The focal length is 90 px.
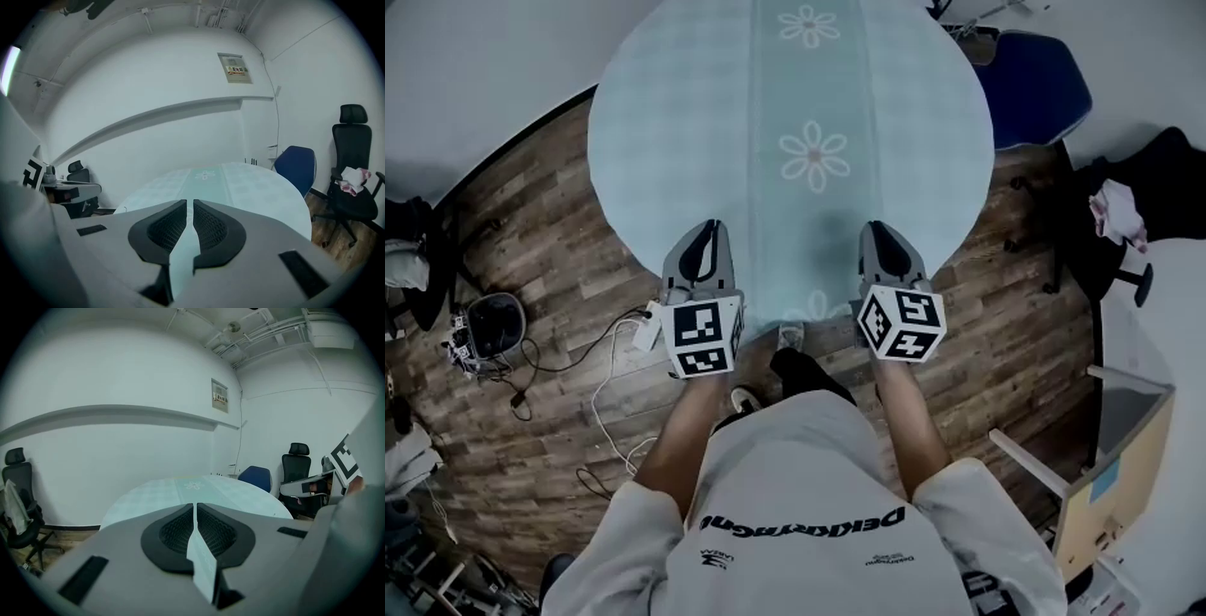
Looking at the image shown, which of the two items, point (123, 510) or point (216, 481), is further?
point (216, 481)

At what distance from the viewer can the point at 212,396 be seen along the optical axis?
1236 mm

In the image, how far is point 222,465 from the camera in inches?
64.70

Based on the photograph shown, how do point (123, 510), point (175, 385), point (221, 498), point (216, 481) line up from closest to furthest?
1. point (123, 510)
2. point (221, 498)
3. point (216, 481)
4. point (175, 385)

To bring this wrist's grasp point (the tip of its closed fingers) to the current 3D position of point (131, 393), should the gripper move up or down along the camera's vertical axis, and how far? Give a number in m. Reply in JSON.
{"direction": "up", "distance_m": 0.693}

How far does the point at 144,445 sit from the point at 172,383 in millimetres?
794

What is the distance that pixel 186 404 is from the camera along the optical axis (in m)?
1.001

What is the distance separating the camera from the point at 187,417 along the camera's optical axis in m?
1.207

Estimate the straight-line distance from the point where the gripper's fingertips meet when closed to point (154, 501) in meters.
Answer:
0.446

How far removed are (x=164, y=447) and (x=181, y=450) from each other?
0.222 m

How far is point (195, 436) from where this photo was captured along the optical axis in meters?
1.329

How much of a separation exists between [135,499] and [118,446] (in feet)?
2.221

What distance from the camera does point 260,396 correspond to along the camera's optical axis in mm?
1305

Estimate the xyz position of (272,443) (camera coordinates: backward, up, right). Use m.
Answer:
(-1.286, 0.297, 1.379)

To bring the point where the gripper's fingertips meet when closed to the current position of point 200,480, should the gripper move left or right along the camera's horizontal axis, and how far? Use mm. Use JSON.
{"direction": "right", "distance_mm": 54}

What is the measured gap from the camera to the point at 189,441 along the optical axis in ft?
4.198

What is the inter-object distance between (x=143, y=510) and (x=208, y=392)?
61.35 inches

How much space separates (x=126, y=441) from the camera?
835 millimetres

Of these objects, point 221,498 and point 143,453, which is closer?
point 221,498

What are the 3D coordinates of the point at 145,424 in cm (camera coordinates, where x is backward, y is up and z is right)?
(-92.4, 39.9, -55.0)

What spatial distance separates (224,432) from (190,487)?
1272mm

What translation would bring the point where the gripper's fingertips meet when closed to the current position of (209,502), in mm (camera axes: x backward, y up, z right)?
(-354, -177, 76)

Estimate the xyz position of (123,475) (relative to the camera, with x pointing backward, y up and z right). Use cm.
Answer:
(-84.8, -16.6, -78.0)

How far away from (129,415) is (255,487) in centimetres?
137.8

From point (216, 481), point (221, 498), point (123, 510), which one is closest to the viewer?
point (123, 510)

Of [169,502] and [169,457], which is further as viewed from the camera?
[169,457]

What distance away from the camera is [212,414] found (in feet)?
4.139
